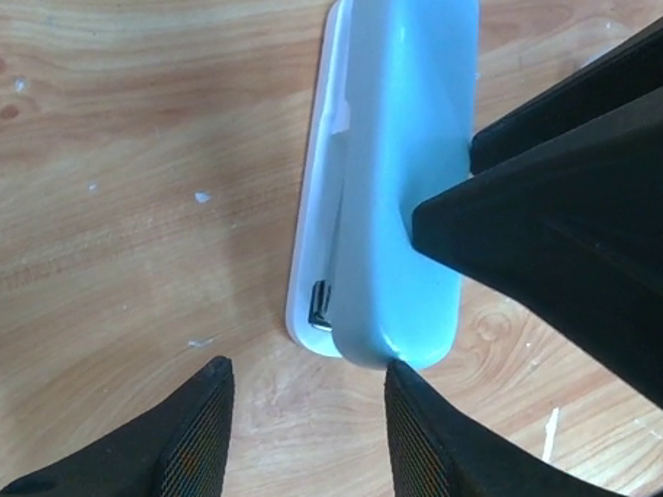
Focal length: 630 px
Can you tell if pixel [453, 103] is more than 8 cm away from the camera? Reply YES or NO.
YES
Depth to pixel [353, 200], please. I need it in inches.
about 6.1 in
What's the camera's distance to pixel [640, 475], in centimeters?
about 26.3 cm
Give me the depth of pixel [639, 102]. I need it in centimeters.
about 10.0 cm
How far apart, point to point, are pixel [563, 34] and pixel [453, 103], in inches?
about 4.0 in
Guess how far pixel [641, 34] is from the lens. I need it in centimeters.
about 12.7 cm
